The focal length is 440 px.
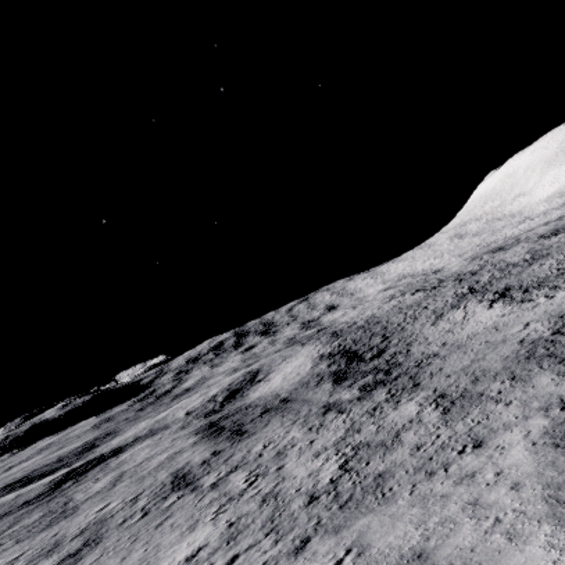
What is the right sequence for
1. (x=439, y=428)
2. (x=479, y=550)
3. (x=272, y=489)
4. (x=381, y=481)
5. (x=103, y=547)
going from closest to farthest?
(x=479, y=550)
(x=381, y=481)
(x=439, y=428)
(x=272, y=489)
(x=103, y=547)

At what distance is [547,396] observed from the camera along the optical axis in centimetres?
1729

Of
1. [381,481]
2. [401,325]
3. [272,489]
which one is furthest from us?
[401,325]

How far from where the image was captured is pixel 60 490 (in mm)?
47250

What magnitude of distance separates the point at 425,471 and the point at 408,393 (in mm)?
13627

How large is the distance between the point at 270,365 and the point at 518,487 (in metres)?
64.8

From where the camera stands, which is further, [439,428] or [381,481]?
[439,428]

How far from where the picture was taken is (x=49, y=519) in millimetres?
35360

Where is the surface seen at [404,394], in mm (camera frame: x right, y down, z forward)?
(7540, 7036, 27589)

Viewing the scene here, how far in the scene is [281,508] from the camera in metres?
16.9

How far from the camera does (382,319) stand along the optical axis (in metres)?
67.3

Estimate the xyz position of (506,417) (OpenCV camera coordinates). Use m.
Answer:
(8.31, 5.06, 16.66)

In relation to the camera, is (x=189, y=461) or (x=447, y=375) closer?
(x=447, y=375)

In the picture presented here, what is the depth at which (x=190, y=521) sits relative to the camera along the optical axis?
20.8 metres

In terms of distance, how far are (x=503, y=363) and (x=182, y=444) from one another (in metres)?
29.9

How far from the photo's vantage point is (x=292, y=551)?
40.3 ft

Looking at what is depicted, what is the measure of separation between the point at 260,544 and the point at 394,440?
7.97 metres

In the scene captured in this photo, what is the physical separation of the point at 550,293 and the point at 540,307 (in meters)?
4.54

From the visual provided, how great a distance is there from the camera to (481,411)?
1869cm

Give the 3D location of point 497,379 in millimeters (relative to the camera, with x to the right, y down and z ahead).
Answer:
(10928, 5007, 22750)

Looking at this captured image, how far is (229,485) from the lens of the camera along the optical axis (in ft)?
79.1

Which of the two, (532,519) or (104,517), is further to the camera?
(104,517)

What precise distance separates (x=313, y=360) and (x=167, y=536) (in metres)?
41.3
